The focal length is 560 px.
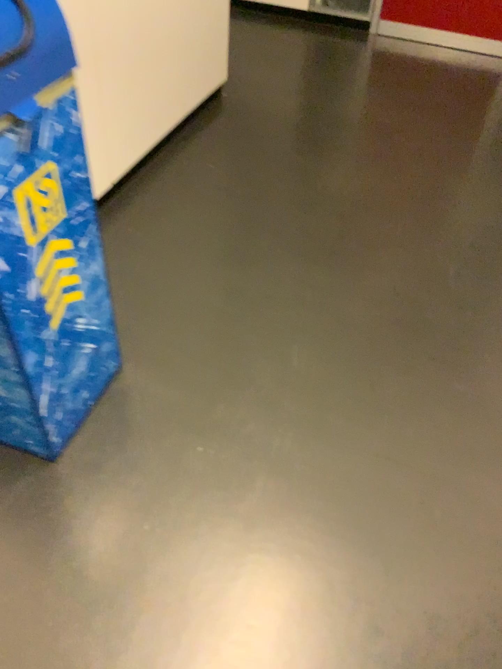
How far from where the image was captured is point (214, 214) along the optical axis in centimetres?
235

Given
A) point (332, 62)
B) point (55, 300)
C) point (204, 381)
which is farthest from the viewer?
point (332, 62)

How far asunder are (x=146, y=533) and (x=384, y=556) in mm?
578

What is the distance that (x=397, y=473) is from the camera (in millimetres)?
1514

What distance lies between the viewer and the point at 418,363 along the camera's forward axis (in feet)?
5.94

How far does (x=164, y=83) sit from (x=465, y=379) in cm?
179

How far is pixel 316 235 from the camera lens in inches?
90.3

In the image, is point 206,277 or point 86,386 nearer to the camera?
point 86,386

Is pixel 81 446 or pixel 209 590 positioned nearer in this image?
pixel 209 590

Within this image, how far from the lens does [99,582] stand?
126cm

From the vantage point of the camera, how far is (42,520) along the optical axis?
4.45 ft

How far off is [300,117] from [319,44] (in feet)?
3.94

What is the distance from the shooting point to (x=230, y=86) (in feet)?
10.9

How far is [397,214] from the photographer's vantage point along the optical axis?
8.02ft

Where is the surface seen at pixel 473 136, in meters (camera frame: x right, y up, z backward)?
(1.21, 1.04, -3.03)

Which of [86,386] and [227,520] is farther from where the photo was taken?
[86,386]

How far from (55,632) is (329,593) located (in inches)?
23.8

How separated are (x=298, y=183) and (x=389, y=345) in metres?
1.05

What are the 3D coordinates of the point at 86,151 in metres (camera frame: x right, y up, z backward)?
(-0.62, 0.66, -2.10)

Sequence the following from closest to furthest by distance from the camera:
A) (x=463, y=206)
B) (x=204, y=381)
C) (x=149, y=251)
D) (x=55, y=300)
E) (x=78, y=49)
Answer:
(x=55, y=300) < (x=204, y=381) < (x=78, y=49) < (x=149, y=251) < (x=463, y=206)

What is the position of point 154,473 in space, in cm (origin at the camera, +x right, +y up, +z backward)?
(-25, -38, -147)

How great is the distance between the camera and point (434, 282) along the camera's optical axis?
6.96ft

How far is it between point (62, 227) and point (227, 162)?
1.61 metres
